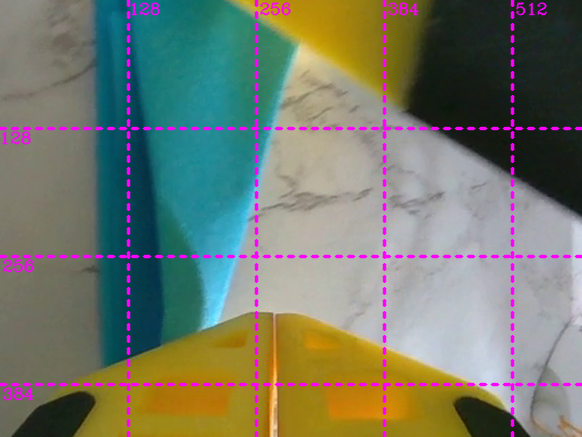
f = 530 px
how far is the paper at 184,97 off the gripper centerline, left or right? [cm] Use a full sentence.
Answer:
The side offset from the fingertips to the paper at 184,97 works out to 1.5 cm left.
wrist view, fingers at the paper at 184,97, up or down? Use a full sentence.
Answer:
Pointing the TCP at the paper at 184,97 means moving it in the image up.
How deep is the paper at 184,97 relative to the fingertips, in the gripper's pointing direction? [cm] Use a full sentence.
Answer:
The forward offset of the paper at 184,97 from the gripper's fingertips along the tool axis is 1.0 cm.
